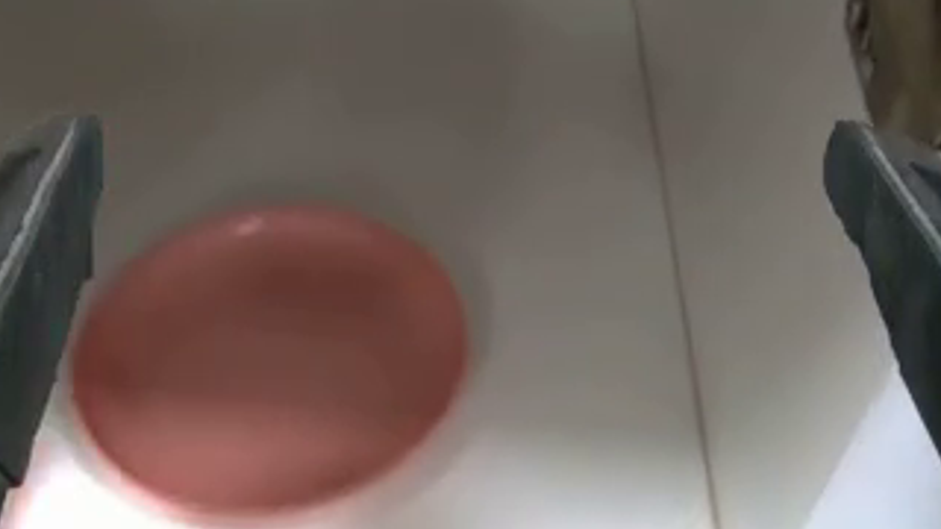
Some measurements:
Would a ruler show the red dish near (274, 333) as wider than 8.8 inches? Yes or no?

no

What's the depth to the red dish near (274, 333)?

about 43 centimetres

